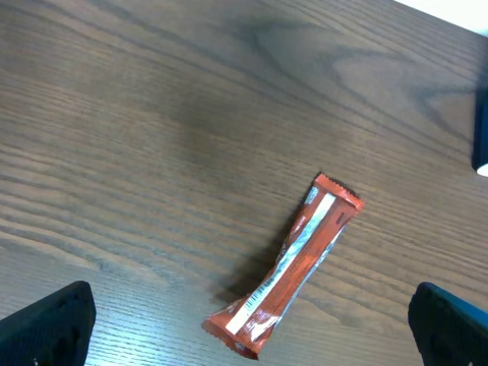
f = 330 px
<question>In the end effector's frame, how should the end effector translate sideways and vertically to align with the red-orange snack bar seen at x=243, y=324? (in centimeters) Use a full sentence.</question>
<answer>Aligning the claw with the red-orange snack bar seen at x=243, y=324 in the gripper frame takes 0.6 cm to the left and 14.0 cm down.</answer>
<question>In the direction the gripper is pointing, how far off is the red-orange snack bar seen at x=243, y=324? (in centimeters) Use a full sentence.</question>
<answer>The gripper's remaining advance to be level with the red-orange snack bar seen at x=243, y=324 is 11.1 cm.</answer>
